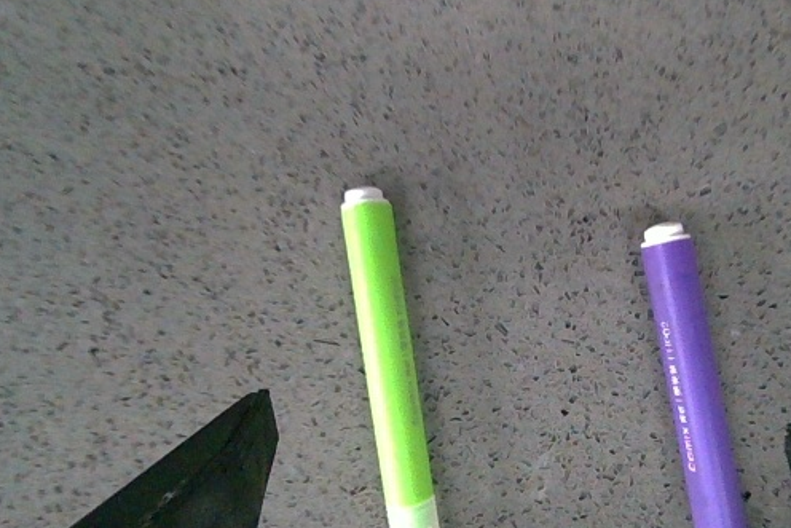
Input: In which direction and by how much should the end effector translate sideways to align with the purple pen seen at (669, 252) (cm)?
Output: Right by 5.0 cm.
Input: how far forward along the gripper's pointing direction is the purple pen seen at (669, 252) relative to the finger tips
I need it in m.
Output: 0.089 m.
